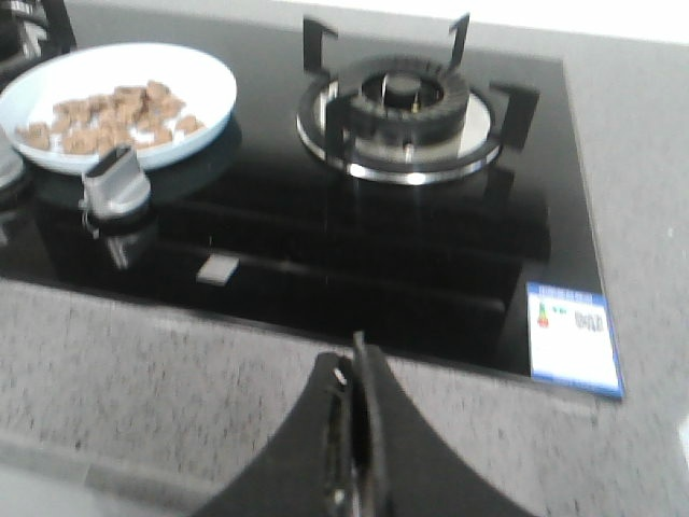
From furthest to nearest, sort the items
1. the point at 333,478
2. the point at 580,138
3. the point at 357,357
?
the point at 580,138, the point at 357,357, the point at 333,478

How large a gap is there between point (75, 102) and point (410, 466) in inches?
18.74

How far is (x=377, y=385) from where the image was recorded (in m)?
0.094

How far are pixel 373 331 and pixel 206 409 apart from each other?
9.6cm

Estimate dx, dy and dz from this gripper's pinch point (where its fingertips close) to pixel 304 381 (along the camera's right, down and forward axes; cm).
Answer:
(-2.2, 3.9, 16.0)

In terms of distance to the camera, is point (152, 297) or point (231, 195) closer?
point (152, 297)

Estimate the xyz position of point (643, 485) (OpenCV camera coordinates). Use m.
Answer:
(0.138, 0.109, 0.243)

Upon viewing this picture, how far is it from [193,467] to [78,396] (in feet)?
0.239

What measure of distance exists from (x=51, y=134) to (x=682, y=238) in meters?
0.476

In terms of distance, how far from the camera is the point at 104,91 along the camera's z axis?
480 millimetres

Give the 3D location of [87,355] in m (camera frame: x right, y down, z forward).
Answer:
(-0.135, 0.058, 0.284)

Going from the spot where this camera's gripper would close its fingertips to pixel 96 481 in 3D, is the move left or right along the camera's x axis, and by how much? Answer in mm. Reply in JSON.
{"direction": "left", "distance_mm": 112}

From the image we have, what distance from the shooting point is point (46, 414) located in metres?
0.259

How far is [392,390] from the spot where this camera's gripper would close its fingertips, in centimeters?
2.6

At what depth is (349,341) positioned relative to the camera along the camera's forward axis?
29.0 centimetres

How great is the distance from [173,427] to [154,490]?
0.096 ft

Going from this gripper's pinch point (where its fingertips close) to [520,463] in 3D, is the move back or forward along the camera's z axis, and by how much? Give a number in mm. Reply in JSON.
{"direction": "forward", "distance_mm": 132}

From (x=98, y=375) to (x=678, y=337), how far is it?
32.1 centimetres

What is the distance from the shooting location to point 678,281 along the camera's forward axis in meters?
0.340

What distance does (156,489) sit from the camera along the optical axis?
23.6cm

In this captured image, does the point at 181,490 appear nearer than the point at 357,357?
No

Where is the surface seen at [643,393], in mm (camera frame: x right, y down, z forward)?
(158, 77, 279)

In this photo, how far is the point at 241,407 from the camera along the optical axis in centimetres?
26.5

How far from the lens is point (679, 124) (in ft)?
1.602

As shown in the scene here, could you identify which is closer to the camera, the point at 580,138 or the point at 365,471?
the point at 365,471

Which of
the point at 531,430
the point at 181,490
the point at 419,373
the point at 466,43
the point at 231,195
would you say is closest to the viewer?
the point at 181,490

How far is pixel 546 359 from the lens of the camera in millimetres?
284
